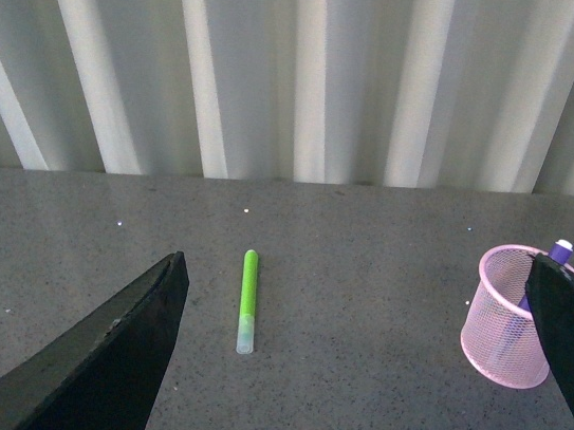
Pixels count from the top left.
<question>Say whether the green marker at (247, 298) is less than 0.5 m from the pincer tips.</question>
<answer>Yes</answer>
